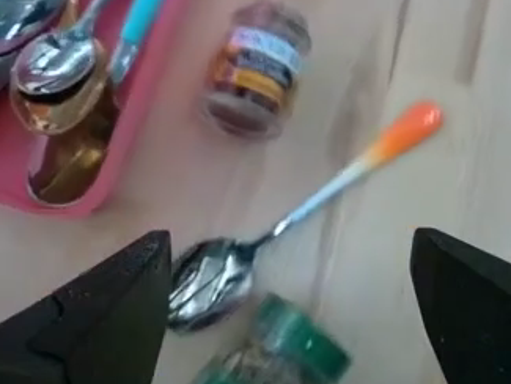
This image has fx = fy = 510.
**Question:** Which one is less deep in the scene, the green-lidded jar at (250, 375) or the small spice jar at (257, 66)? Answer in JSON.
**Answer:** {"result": "green-lidded jar"}

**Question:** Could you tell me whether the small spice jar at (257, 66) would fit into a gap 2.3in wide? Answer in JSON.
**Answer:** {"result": true}

